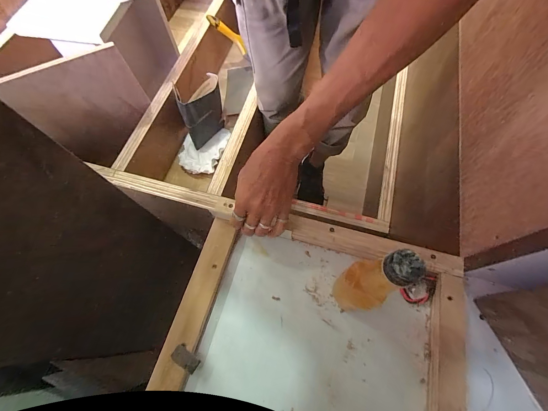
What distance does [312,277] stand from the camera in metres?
0.422

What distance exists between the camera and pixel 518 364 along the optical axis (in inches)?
13.36

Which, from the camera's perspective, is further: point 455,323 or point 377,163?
point 377,163

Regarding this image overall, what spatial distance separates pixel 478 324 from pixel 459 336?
42 millimetres

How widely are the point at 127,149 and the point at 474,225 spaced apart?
715mm

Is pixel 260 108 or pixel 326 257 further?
pixel 260 108

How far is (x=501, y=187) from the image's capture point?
35.7 cm

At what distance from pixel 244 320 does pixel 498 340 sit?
13.59 inches

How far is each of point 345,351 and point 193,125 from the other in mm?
626

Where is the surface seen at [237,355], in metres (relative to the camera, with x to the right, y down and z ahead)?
(-0.052, 0.211, 0.378)

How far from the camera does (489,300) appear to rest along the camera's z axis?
1.193ft

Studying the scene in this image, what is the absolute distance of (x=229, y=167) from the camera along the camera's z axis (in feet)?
2.034

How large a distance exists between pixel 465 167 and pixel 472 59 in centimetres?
24.1

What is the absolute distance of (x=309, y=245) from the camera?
441 millimetres

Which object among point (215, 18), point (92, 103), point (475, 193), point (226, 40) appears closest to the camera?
point (475, 193)

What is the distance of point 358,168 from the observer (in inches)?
44.16

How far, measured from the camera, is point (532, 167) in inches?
12.30

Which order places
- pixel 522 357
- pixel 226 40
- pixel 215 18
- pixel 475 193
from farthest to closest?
pixel 226 40 → pixel 215 18 → pixel 475 193 → pixel 522 357

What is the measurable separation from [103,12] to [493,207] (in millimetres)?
1284

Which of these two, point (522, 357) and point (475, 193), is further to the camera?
point (475, 193)

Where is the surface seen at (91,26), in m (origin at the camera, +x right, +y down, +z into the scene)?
(-0.625, -0.613, 0.921)

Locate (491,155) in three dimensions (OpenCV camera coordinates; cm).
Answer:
(31.8, -7.3, 39.4)

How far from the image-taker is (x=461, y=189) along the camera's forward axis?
1.474 ft
